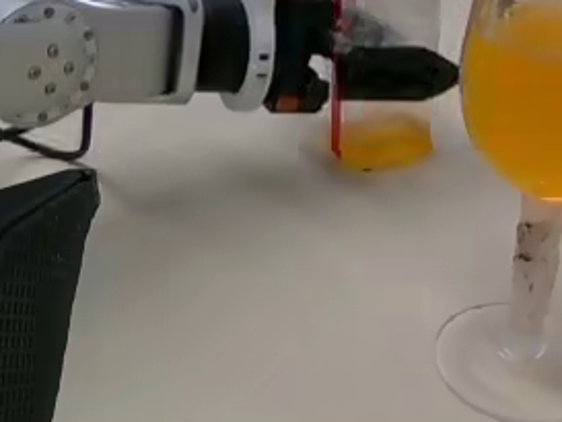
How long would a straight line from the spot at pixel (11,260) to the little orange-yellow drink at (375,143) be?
0.38 metres.
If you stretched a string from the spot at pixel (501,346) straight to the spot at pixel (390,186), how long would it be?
0.13 metres.
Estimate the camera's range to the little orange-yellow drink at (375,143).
0.44 metres.
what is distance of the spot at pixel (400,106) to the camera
0.45 metres.
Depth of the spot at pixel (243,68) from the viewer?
0.39 metres.
